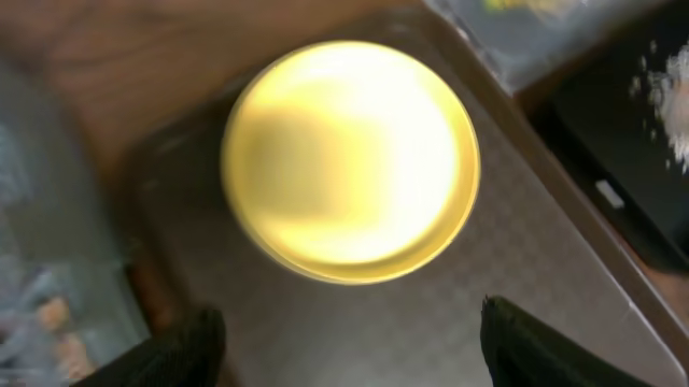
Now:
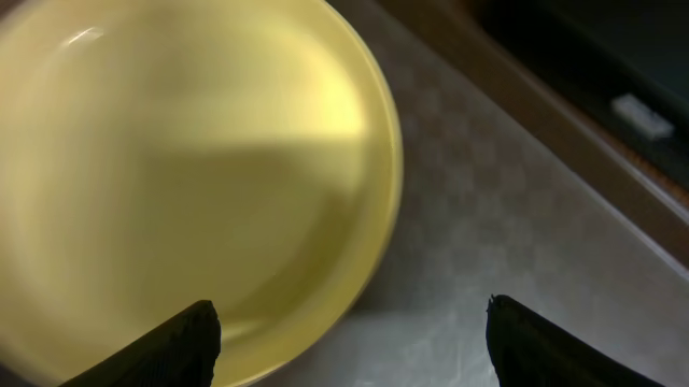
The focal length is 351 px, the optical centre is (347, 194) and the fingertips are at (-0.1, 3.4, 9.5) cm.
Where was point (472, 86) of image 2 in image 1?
[518, 154]
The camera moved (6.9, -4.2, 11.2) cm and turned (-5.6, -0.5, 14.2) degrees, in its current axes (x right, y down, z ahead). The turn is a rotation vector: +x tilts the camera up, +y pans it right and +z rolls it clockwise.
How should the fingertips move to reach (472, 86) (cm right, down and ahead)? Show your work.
Match in image 1: (518, 154)
Lens distortion: small, but the shift is too small to rely on once the turn is undone
Depth ≈ 17.3 cm
Right of the camera = (x − centre x) × depth ÷ focal length = (472 − 347) × 17.3 ÷ 351 = 6.2 cm
Down from the camera = (y − centre y) × depth ÷ focal length = (86 − 194) × 17.3 ÷ 351 = -5.3 cm
Offset = (right, down, depth) − fingertips = (6.2, -5.3, 17.3) − (-0.1, 3.4, 9.5) = (6.3, -8.7, 7.8) cm
Would closing now pinch that exact spot? no
